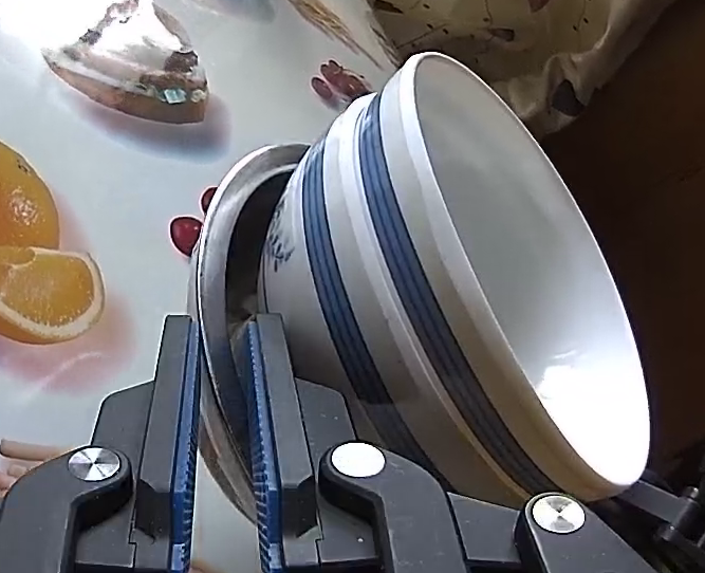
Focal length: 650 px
Need depth of point [264, 440] from the camera. (Unit: m) Return JSON. Answer: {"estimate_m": 0.091}
Need depth of point [320, 409] from the camera. (Unit: m) Return JSON. Answer: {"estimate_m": 0.100}
Need depth of point [90, 48] from the camera. (Unit: m) Return JSON. Answer: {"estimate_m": 0.243}
Need depth of point [549, 116] from the camera. (Unit: m) Return JSON. Answer: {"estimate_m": 0.755}
Need depth of point [124, 509] from the camera. (Unit: m) Return JSON. Answer: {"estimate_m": 0.078}
